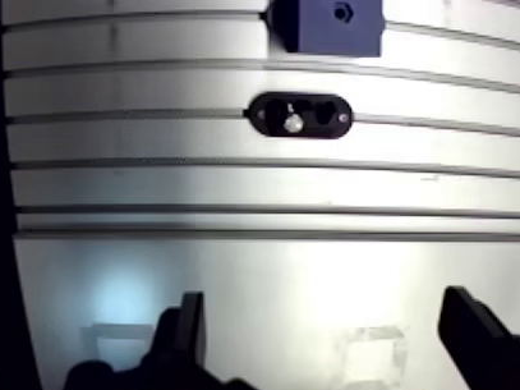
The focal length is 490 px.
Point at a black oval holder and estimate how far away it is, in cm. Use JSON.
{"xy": [330, 114], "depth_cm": 46.9}
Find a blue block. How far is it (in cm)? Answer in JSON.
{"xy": [314, 28], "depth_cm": 38.6}
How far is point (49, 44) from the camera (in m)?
0.446
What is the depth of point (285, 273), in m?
0.532
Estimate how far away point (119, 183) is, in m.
0.503
